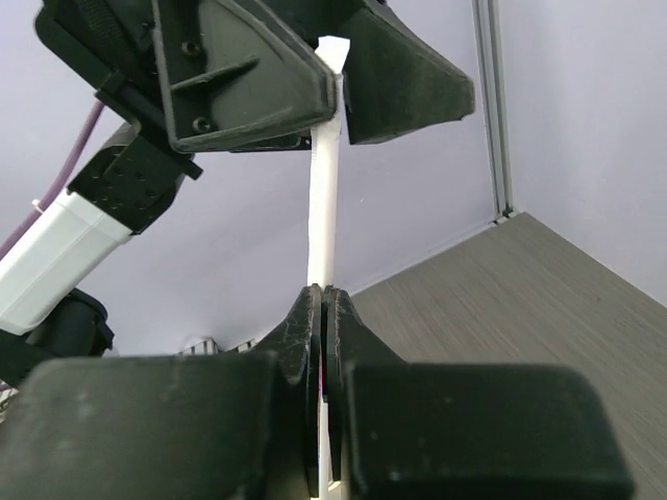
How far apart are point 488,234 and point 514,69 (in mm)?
322

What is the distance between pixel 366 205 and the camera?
32.55 inches

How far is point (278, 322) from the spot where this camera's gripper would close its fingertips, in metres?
0.805

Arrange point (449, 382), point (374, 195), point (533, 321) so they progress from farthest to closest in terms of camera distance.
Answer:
point (374, 195), point (533, 321), point (449, 382)

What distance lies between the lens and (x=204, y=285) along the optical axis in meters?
0.824

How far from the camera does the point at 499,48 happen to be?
0.700 metres

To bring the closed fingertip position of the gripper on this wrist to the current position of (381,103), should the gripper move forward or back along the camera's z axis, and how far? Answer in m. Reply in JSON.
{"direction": "forward", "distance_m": 0.030}

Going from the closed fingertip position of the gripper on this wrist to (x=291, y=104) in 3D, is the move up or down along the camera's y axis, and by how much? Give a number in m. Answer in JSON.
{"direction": "up", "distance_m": 0.062}

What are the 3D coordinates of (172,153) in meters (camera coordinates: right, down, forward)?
(-0.105, -0.062, 0.263)

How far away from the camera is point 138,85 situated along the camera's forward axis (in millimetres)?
252

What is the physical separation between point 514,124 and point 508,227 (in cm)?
21.0

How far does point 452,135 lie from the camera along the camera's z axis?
31.33 inches

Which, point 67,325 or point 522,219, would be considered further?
point 522,219

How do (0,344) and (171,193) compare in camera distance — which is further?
(0,344)

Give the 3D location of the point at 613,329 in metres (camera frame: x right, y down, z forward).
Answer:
(0.424, 0.122, 0.615)

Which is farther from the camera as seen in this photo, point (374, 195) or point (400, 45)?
point (374, 195)

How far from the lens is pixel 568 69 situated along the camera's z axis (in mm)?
583

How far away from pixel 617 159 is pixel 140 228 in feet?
2.036

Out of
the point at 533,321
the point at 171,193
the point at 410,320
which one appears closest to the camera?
the point at 171,193

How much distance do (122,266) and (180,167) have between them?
569mm

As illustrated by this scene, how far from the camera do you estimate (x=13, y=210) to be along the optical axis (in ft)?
2.074

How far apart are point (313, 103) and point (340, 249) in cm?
75.1

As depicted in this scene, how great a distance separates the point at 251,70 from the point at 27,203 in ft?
2.202

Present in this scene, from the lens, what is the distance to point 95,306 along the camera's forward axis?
439 millimetres

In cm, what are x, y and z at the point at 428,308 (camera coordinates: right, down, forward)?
(17.6, 11.1, 76.5)

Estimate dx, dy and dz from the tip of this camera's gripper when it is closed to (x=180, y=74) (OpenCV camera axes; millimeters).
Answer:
(-58, -87, 11)

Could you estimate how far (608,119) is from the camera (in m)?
0.558
